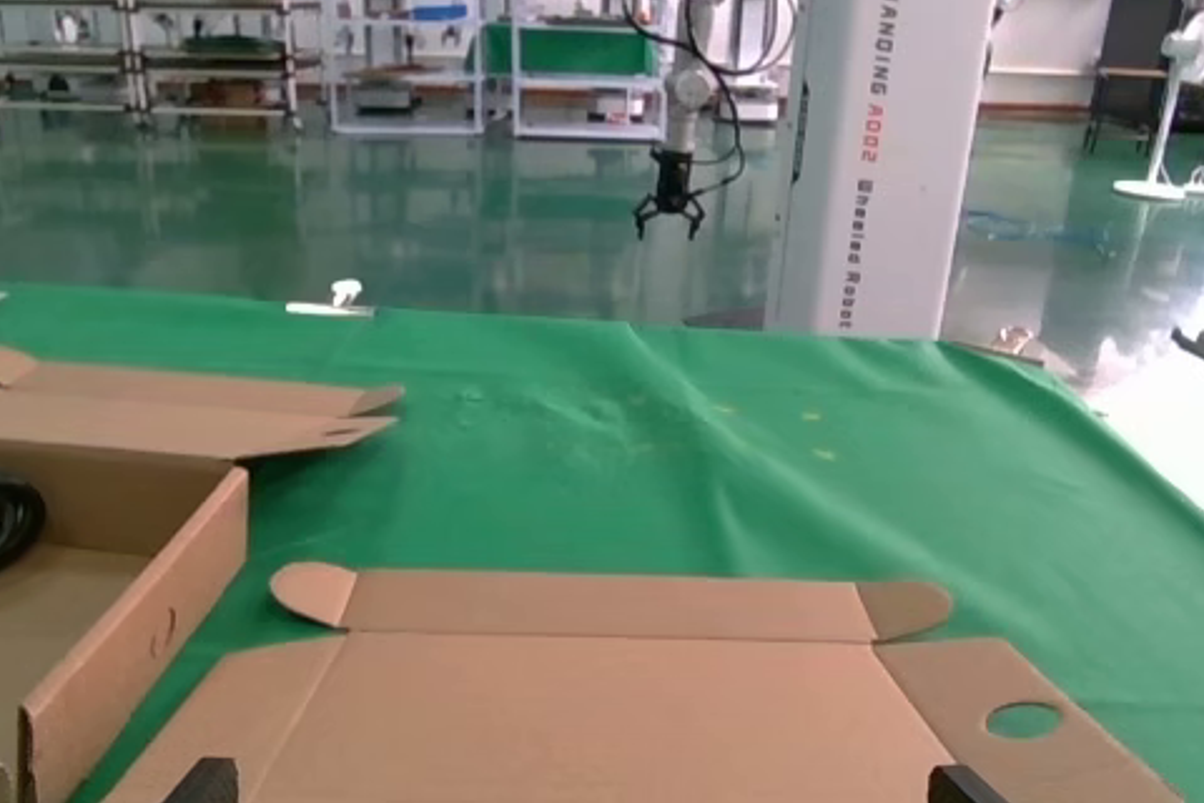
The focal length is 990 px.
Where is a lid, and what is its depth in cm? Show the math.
Position in the image: (598, 721)
Edges: (191, 693), (1141, 763)
Apparent size = sqrt((1141 - 191)**2 + (763 - 693)**2) = 953 px
Real size ~ 34.4 cm
Distance = focal length * real size / apparent size = 990 * 34.4 / 953 = 35.7 cm
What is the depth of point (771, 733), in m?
0.342
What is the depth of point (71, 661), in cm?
32.0
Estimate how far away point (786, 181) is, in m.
1.624
